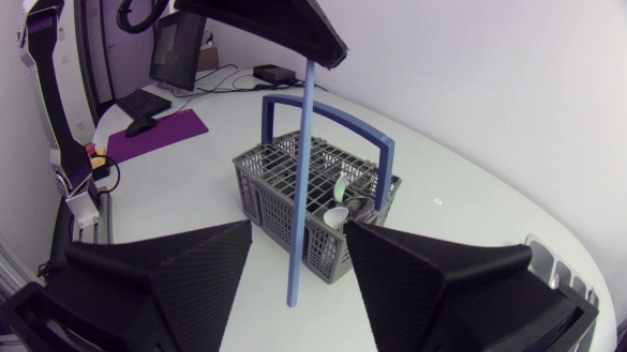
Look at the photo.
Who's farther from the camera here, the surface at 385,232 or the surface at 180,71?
It's the surface at 180,71.
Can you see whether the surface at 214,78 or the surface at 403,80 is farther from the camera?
The surface at 214,78 sits farther back.
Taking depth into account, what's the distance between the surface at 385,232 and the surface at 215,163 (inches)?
They're about 21.2 in apart.
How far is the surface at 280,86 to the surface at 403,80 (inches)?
About 22.6 in.
